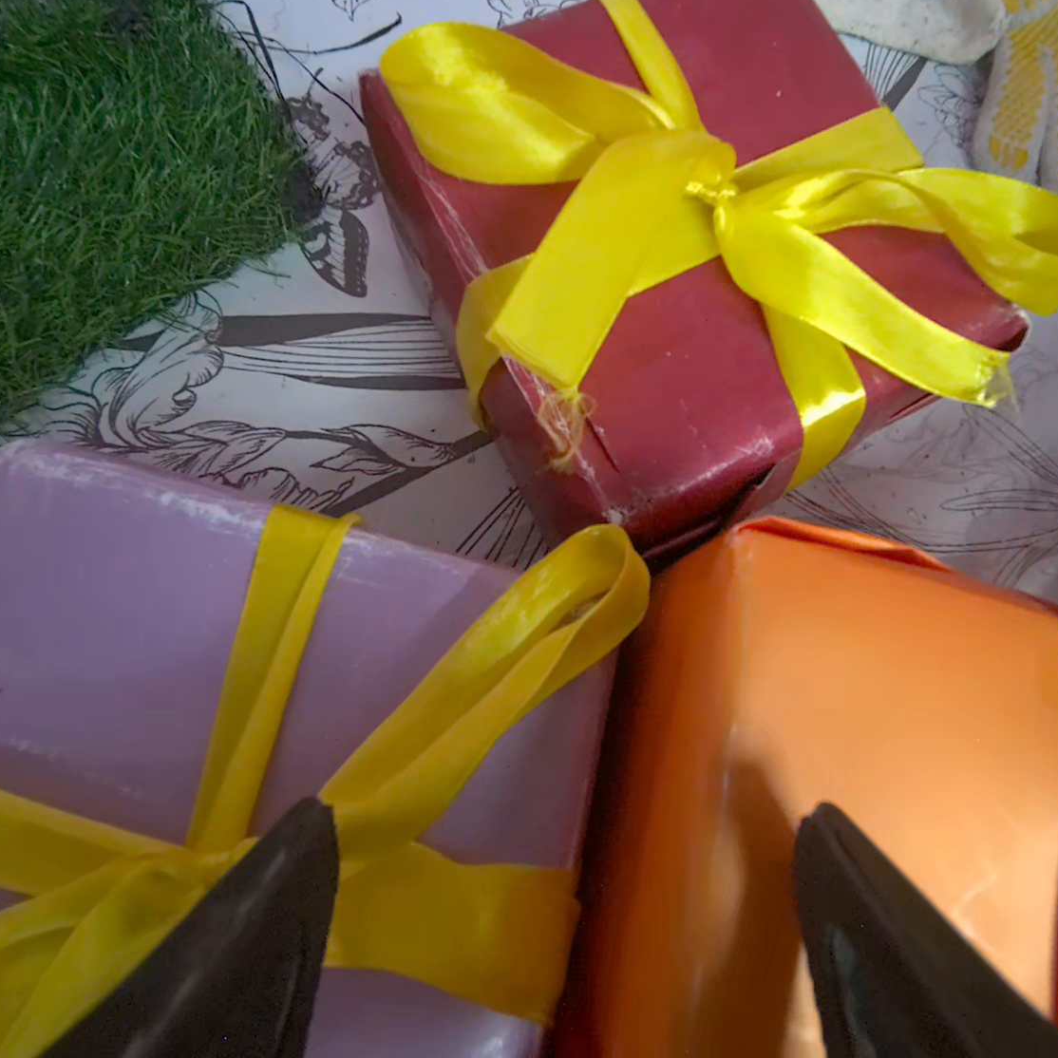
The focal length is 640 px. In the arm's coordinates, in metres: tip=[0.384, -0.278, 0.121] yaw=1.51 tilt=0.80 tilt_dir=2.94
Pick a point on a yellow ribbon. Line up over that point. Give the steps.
Yellow ribbon: pixel (460, 658)
Spot straight below the gripper: (551, 808)
Offset right in the image ≈ -0.019 m
Offset up in the image ≈ 0.026 m
Image right, in the arm's axes = (cos(yaw), sin(yaw)) = (cos(1.51), sin(1.51)) = (0.061, 0.998)
Image up, in the arm's axes = (-sin(yaw), cos(yaw)) = (-0.998, 0.061)
Move = offset right × image right + offset up × image up = -0.019 × (0.061, 0.998) + 0.026 × (-0.998, 0.061) = (-0.027, -0.017) m
Target = tip + move = (0.384, -0.278) + (-0.027, -0.017) = (0.357, -0.295) m
Length of the move = √((-0.027)² + (-0.017)²) = 0.032 m
Already lined up (within 0.02 m)? 0.032 ≥ 0.02, so no
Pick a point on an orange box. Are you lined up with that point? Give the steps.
Orange box: pixel (873, 707)
Spot straight below the gripper: (551, 808)
Offset right in the image ≈ 0.049 m
Offset up in the image ≈ 0.017 m
Image right, in the arm's axes = (cos(yaw), sin(yaw)) = (cos(1.51), sin(1.51)) = (0.061, 0.998)
Image up, in the arm's axes = (-sin(yaw), cos(yaw)) = (-0.998, 0.061)
Move = offset right × image right + offset up × image up = 0.049 × (0.061, 0.998) + 0.017 × (-0.998, 0.061) = (-0.014, 0.050) m
Target = tip + move = (0.384, -0.278) + (-0.014, 0.050) = (0.370, -0.228) m
Length of the move = √((-0.014)² + 0.050²) = 0.052 m
Lined up (within 0.02 m)? 0.052 ≥ 0.02, so no
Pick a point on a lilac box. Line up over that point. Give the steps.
Lilac box: pixel (85, 629)
Spot straight below the gripper: (551, 808)
Offset right in the image ≈ -0.087 m
Offset up in the image ≈ 0.031 m
Image right, in the arm's axes = (cos(yaw), sin(yaw)) = (cos(1.51), sin(1.51)) = (0.061, 0.998)
Image up, in the arm's axes = (-sin(yaw), cos(yaw)) = (-0.998, 0.061)
Move = offset right × image right + offset up × image up = -0.087 × (0.061, 0.998) + 0.031 × (-0.998, 0.061) = (-0.036, -0.085) m
Target = tip + move = (0.384, -0.278) + (-0.036, -0.085) = (0.348, -0.363) m
Length of the move = √((-0.036)² + (-0.085)²) = 0.092 m
Already lined up (within 0.02 m)? 0.092 ≥ 0.02, so no
